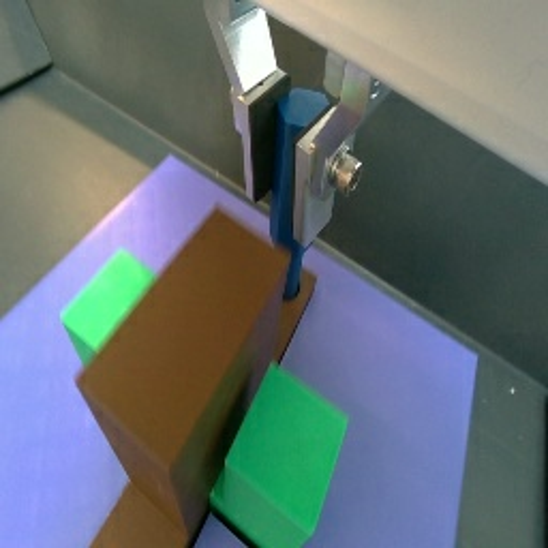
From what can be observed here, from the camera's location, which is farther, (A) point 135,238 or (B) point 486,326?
(B) point 486,326

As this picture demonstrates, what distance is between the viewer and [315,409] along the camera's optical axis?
0.362ft

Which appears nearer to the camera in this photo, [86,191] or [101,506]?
[101,506]

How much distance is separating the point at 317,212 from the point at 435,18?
84 mm

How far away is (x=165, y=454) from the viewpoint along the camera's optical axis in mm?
75

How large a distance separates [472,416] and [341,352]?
0.412 feet

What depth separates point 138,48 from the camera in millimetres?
313

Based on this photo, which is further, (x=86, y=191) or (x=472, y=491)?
(x=86, y=191)

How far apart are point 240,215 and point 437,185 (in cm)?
14.5

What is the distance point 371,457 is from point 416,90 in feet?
0.44

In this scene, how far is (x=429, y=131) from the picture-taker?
0.23 m

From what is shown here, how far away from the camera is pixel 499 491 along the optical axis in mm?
215

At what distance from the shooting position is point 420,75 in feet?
0.21

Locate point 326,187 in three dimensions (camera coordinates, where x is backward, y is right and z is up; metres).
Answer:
(-0.124, 0.022, 0.024)

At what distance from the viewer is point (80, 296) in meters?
0.12

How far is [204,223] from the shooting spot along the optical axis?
0.11m

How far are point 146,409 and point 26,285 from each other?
21.9 cm

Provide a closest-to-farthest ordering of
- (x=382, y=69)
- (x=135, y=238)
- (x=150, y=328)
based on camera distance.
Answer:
(x=382, y=69) → (x=150, y=328) → (x=135, y=238)

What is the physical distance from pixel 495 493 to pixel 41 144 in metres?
0.43

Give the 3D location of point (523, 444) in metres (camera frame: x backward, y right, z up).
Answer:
(-0.233, 0.180, -0.090)

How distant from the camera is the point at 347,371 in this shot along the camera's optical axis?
18.1 centimetres

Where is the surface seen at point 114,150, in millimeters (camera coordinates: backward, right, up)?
(-324, -150, 90)

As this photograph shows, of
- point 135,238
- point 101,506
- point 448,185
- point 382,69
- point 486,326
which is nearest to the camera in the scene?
point 382,69
